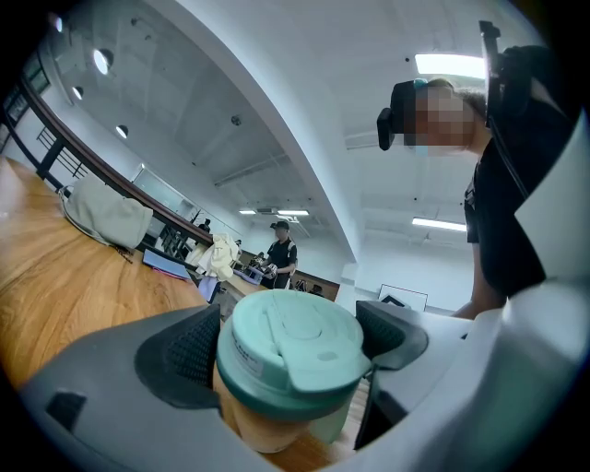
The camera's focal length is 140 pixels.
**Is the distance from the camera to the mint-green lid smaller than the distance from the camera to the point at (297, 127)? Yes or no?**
Yes.

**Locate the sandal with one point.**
I can't tell, because I don't see any sandal.

